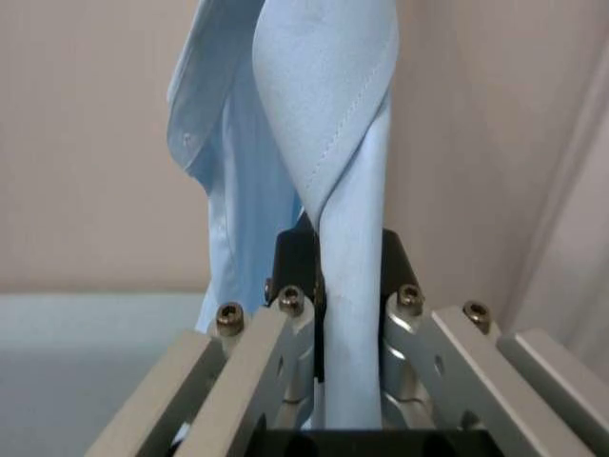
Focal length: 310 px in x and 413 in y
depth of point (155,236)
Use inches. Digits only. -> 24.8
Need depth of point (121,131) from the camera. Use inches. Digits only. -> 20.7
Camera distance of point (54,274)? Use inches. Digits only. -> 25.9
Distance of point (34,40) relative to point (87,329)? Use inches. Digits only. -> 16.2
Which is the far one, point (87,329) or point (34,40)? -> point (87,329)
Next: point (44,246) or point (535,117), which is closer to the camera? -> point (535,117)
